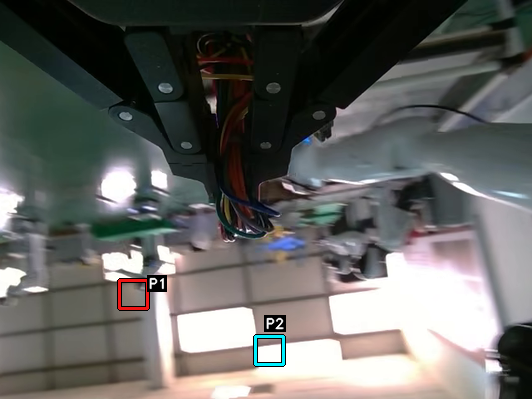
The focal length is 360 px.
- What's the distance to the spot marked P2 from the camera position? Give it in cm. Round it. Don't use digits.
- Seven hundred twelve centimetres
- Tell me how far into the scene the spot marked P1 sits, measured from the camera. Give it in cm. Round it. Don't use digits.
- Seven hundred thirty-two centimetres
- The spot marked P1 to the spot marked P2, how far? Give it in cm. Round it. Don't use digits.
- Two hundred ninety-four centimetres
